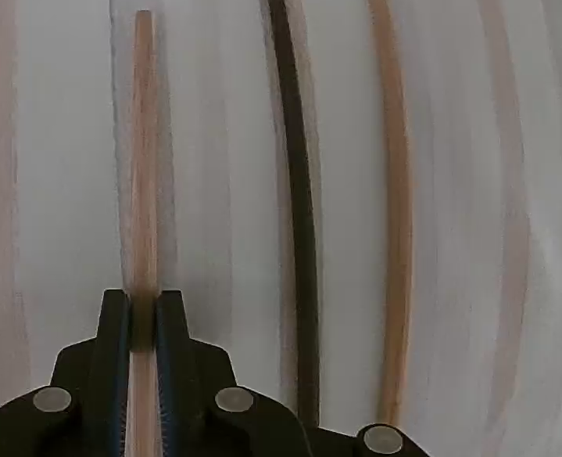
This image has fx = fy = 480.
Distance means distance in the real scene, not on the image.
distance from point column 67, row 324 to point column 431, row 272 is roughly 11.2 centimetres
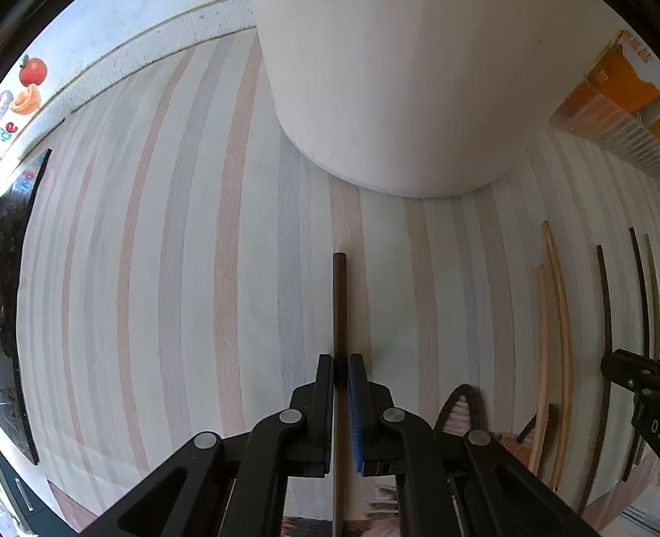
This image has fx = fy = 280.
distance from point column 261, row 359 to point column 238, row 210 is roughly 7.7 centimetres
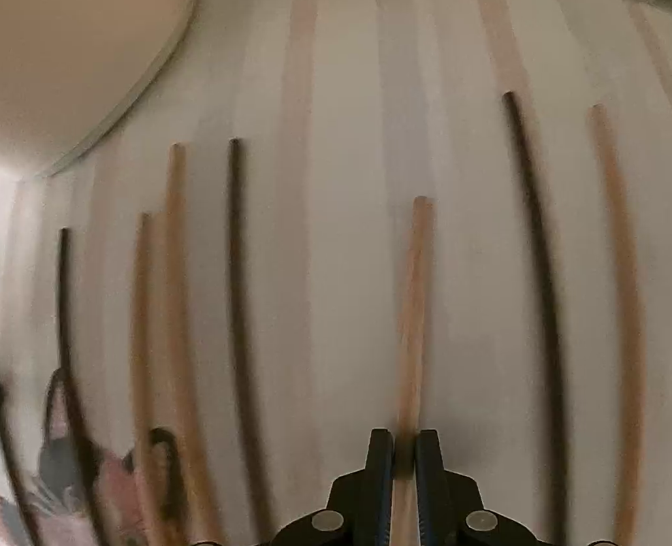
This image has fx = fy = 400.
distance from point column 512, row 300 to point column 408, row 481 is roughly 6.7 centimetres
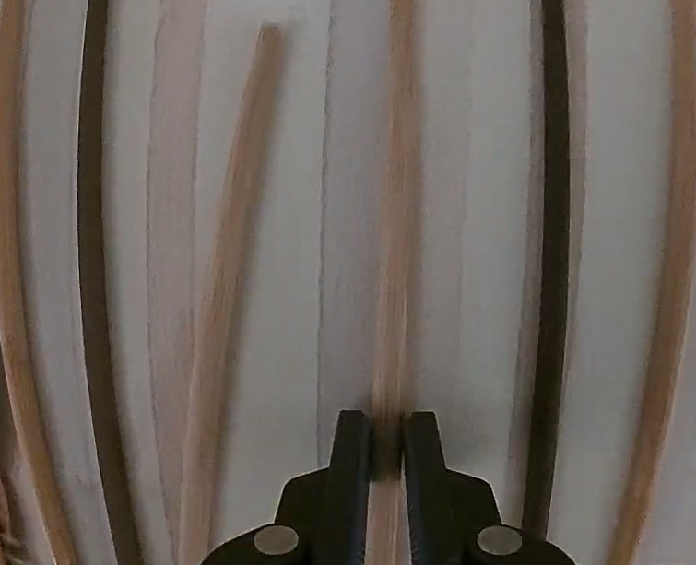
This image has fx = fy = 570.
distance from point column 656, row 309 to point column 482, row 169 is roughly 5.1 centimetres
